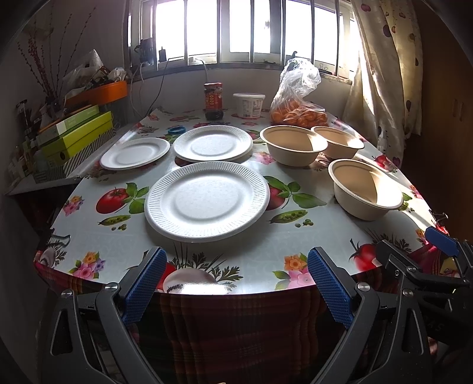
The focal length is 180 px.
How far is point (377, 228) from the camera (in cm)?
20.1
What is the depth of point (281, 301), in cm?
14.1
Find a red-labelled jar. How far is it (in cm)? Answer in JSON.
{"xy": [212, 89], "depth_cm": 53.3}
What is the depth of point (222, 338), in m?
0.137
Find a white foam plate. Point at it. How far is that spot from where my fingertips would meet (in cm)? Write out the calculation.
Where the fingertips would meet: at (234, 246), depth ≈ 13.1 cm
White foam plate: at (212, 200), depth ≈ 25.4 cm
Forward = object depth - fingertip depth = 25.4 - 13.1 = 12.3 cm
Right of the fingertips ≈ -3.1 cm
Down from the fingertips ≈ -3.2 cm
Distance = sqrt(forward^2 + right^2 + down^2) = sqrt(12.3^2 + (-3.1)^2 + (-3.2)^2) = 13.1 cm
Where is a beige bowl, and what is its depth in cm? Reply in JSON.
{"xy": [299, 144], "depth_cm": 36.5}
